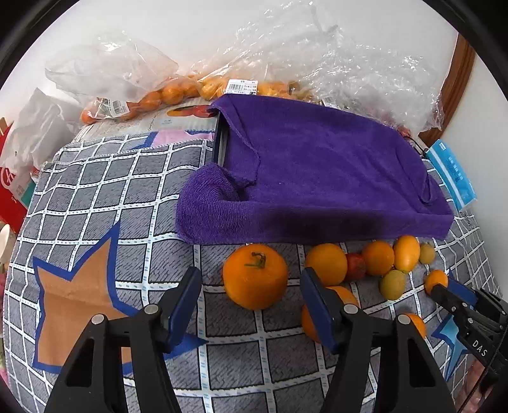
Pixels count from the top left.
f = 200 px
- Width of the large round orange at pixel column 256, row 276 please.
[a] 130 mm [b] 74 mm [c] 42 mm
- [c] 42 mm
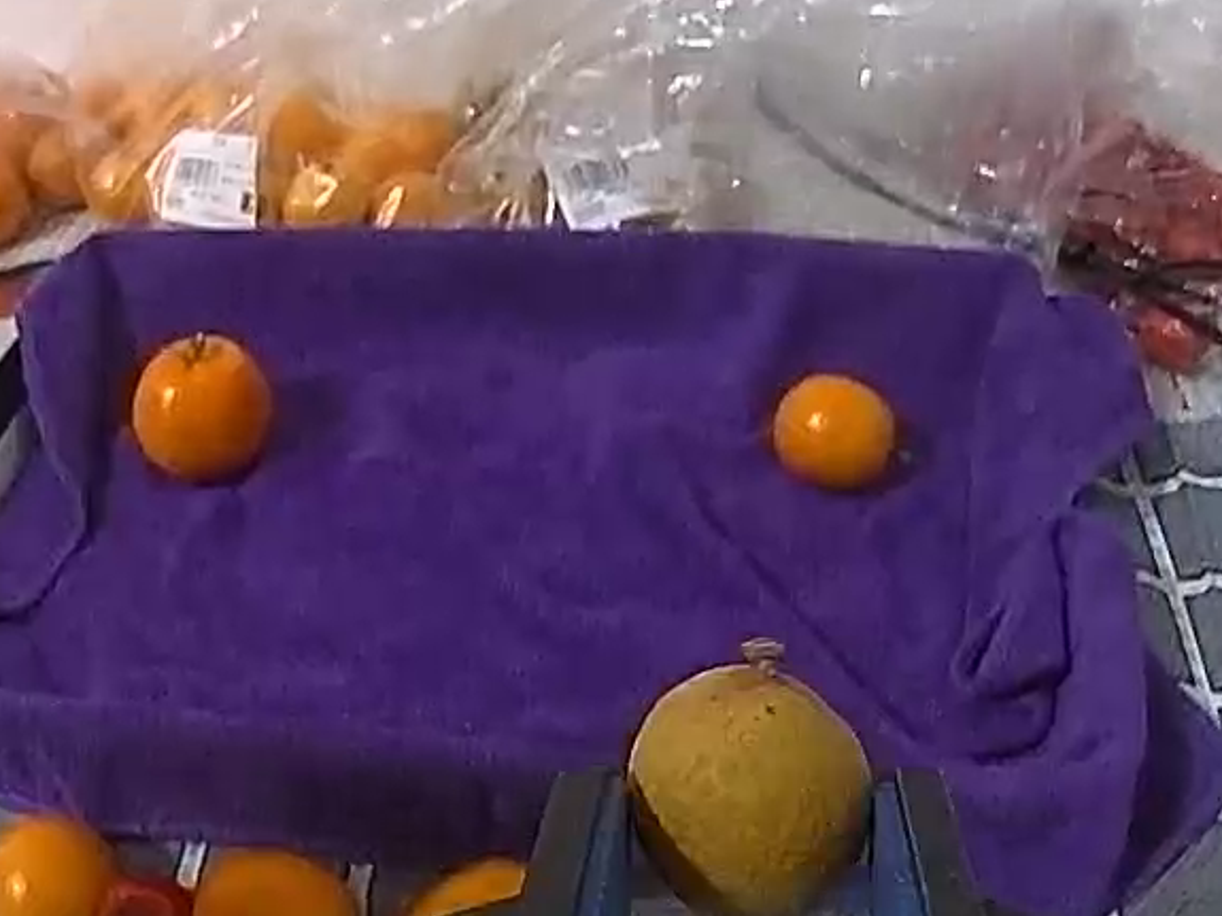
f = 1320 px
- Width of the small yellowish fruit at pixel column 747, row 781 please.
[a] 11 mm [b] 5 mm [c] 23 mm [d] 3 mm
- [c] 23 mm
